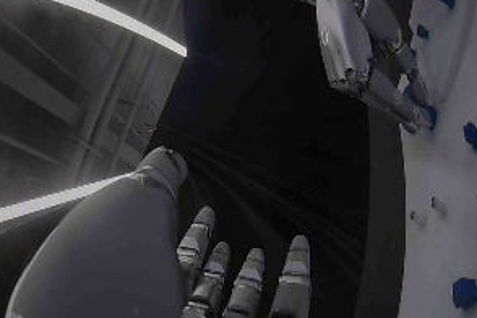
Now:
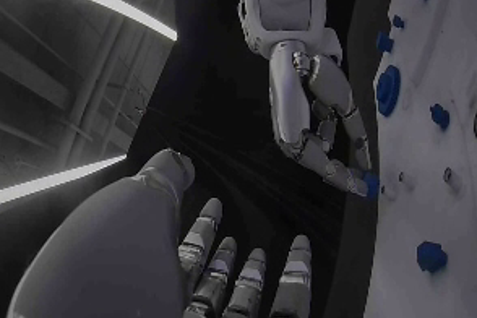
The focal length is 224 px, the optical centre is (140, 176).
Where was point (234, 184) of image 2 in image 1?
[245, 201]
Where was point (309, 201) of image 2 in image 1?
[322, 217]
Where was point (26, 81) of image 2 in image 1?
[36, 98]
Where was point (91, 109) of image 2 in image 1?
[101, 126]
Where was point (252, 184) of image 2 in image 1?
[264, 201]
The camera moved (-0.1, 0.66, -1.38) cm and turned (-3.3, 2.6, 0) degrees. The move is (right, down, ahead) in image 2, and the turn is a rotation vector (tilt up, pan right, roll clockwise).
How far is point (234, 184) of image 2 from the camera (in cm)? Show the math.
Same point in image 1: (245, 201)
Lens distortion: too large to triangulate
Depth by eye ~ 100.7 cm
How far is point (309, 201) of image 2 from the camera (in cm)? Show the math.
Same point in image 1: (322, 217)
Lens distortion: too large to triangulate
Depth by eye ~ 84.9 cm
